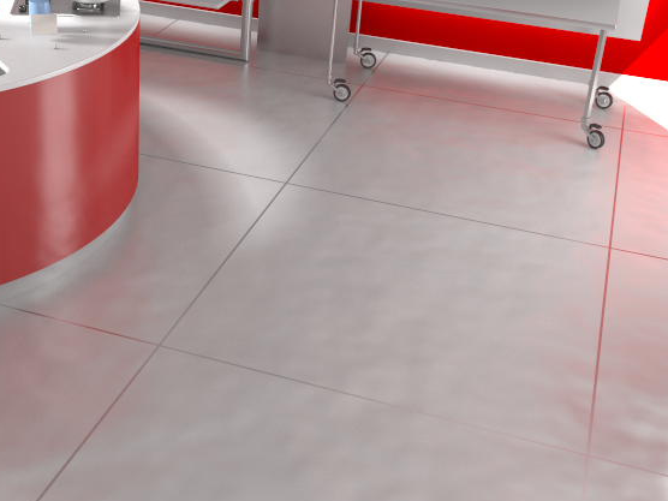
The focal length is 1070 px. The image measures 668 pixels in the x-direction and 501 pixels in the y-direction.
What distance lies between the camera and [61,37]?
406 centimetres

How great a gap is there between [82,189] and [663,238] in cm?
261

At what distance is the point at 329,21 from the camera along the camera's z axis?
21.7 feet

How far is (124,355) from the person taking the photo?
148 inches

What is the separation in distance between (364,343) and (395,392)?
30 centimetres

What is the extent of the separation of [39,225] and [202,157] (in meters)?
1.47

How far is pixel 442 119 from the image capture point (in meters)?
6.02

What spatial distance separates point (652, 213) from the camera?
5.18m

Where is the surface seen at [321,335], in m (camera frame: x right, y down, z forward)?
(-0.05, 0.32, 4.00)

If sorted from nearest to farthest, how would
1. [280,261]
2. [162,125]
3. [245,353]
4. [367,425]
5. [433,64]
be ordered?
[367,425] → [245,353] → [280,261] → [162,125] → [433,64]

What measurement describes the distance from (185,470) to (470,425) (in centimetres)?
97

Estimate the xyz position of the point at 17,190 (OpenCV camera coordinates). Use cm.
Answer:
(-115, -22, 380)

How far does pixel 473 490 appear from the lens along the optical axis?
3345 millimetres

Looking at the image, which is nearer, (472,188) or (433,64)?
(472,188)

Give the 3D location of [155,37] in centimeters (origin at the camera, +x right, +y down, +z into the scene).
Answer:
(-114, -137, 671)

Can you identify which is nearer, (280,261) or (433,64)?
(280,261)

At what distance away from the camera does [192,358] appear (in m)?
3.79

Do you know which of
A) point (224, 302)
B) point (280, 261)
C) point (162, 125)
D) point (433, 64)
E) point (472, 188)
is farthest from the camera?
point (433, 64)

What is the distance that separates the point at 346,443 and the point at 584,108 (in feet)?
11.6

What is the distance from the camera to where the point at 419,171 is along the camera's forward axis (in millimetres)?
5378

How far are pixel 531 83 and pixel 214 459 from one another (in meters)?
4.06

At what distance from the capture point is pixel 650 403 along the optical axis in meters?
3.84
